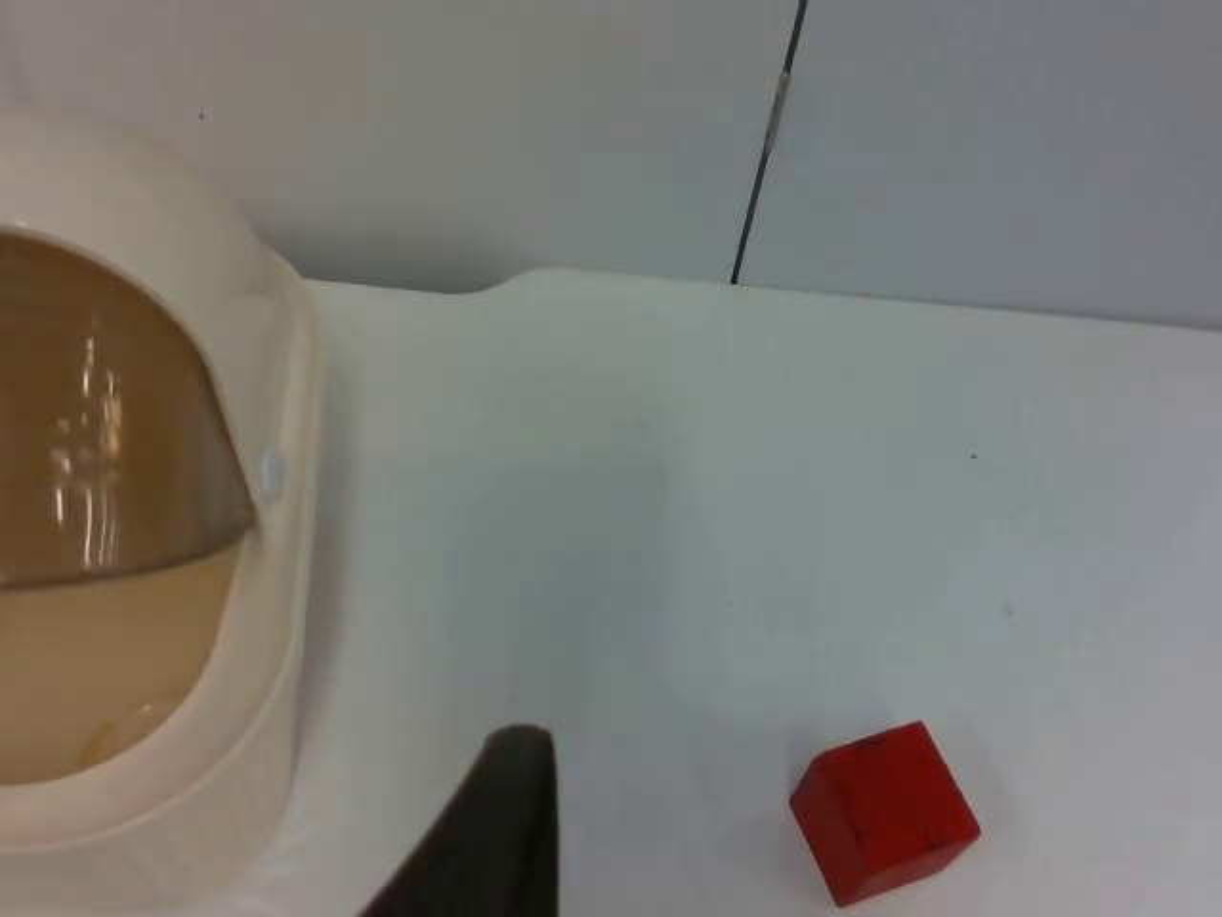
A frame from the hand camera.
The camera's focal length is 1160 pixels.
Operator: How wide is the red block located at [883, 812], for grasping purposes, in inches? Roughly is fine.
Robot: 3 in
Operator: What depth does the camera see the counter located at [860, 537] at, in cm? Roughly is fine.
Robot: 59 cm
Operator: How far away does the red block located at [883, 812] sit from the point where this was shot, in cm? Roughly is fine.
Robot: 45 cm
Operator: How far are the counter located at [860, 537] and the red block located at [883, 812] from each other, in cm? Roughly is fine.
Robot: 18 cm
